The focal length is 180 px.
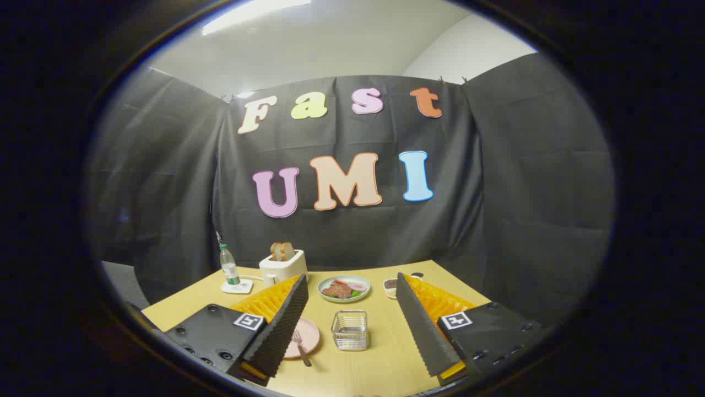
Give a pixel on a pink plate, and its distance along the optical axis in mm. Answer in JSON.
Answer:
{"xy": [308, 335], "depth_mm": 350}

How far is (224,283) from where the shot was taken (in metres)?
0.591

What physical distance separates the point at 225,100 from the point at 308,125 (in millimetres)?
951

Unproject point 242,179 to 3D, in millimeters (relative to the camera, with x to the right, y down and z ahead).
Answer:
(-676, -182, 924)

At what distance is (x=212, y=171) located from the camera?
0.901 m

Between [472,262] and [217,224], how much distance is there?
1.647 m

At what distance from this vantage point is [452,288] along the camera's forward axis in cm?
55.5

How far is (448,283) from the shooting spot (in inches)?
23.80

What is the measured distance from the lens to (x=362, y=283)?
2.206 ft

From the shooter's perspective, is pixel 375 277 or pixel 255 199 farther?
pixel 255 199

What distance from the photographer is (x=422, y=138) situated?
3.000ft

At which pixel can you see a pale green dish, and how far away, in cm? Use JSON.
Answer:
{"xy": [343, 289], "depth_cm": 58.7}

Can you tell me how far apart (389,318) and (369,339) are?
0.113 meters

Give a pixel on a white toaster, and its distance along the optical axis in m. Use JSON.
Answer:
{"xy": [283, 266], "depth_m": 0.549}

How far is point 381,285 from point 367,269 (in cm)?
20.6

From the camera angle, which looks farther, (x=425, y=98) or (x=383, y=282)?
(x=425, y=98)

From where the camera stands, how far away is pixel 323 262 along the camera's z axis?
0.940 m

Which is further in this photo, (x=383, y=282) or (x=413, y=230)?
(x=413, y=230)

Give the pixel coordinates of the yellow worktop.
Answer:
[380,363]

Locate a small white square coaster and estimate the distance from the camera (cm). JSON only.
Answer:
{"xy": [238, 288], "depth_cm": 56.7}

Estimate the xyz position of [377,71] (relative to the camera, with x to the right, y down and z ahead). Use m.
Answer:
(0.174, -1.184, 1.003)

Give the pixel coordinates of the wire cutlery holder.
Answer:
(350, 329)

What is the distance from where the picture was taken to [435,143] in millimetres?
913
